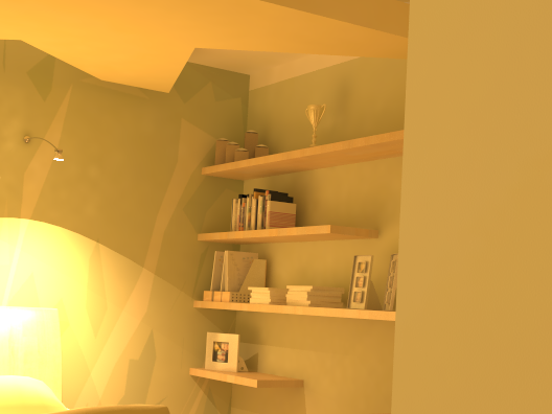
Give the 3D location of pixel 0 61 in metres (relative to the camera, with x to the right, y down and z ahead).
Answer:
(-1.46, -0.77, 4.98)

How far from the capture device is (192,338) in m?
5.51

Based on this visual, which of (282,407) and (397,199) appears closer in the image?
(397,199)

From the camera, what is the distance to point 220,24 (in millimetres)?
3984

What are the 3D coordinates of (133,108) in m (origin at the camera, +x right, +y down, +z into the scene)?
(-0.82, -0.57, 5.39)

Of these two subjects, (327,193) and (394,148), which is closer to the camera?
(394,148)

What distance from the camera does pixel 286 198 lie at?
202 inches

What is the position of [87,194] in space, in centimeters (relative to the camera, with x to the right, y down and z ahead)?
(-105, -7, 520)

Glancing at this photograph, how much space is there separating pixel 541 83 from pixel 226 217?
4496 millimetres

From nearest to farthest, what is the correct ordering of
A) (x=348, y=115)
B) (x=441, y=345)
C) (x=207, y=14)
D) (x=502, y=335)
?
(x=502, y=335) → (x=441, y=345) → (x=207, y=14) → (x=348, y=115)

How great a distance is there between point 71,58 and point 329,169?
146cm

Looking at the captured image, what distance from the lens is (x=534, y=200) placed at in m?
1.24

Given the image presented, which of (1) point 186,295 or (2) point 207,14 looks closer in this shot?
(2) point 207,14

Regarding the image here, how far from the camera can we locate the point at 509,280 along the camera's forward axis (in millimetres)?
1256

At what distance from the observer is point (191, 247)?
5546mm

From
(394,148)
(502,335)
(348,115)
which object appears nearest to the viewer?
(502,335)

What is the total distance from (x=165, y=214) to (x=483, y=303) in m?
4.28

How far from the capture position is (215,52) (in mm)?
5370

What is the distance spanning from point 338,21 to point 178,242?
2.09m

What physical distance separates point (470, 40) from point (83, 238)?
4060mm

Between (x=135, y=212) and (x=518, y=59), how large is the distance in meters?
4.23

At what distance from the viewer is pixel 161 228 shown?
5.44 m

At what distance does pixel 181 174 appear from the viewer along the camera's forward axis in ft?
18.2
